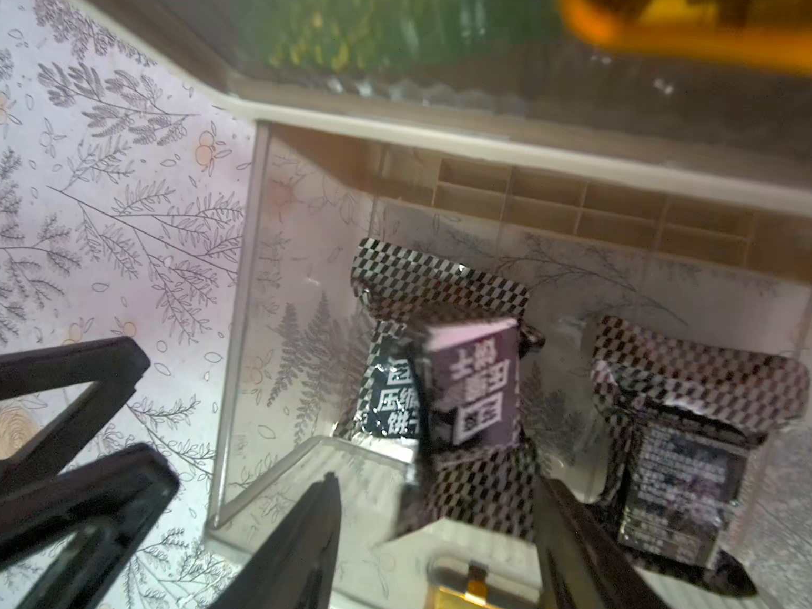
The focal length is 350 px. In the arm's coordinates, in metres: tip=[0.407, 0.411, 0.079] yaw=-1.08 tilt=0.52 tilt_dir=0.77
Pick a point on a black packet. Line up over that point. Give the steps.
Black packet: pixel (474, 375)
Spot straight below the gripper: (458, 427)
Offset right in the image ≈ 0.009 m
Offset up in the image ≈ 0.030 m
Image right, in the arm's axes = (cos(yaw), sin(yaw)) = (cos(-1.08), sin(-1.08)) = (0.471, -0.882)
Image up, in the arm's axes = (-sin(yaw), cos(yaw)) = (0.882, 0.471)
Move = offset right · image right + offset up · image up = 0.009 · (0.471, -0.882) + 0.030 · (0.882, 0.471) = (0.031, 0.006) m
New position = tip + move = (0.407, 0.411) + (0.031, 0.006) = (0.438, 0.417) m
Length of the move = √(0.031² + 0.006²) = 0.032 m
Already lined up (within 0.02 m)? 0.032 ≥ 0.02, so no
